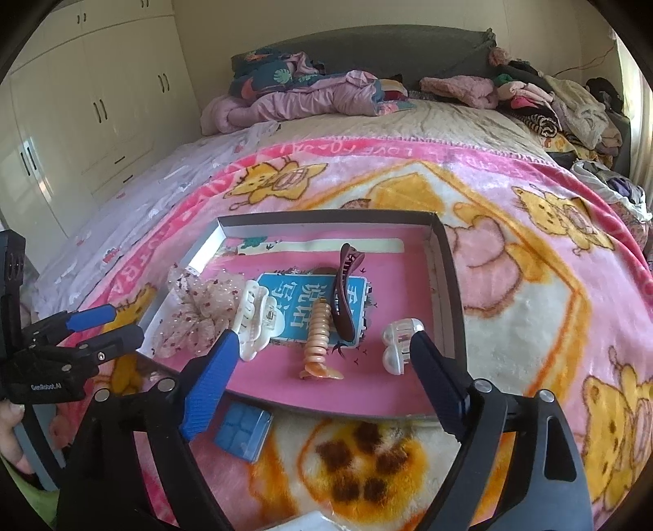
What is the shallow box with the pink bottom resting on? The box is resting on the patterned blanket on the bed.
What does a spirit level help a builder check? It helps check whether a surface is perfectly horizontal or vertical.
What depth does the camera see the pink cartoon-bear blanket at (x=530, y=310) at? 19.0 centimeters.
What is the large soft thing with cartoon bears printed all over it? A blanket
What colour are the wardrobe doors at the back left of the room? The wardrobe doors are white.
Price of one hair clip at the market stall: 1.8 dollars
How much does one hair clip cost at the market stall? One hair clip costs 1.8 dollars.
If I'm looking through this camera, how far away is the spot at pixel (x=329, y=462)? 14.0 centimeters.
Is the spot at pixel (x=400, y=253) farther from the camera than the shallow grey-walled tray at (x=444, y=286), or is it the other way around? The spot at pixel (x=400, y=253).
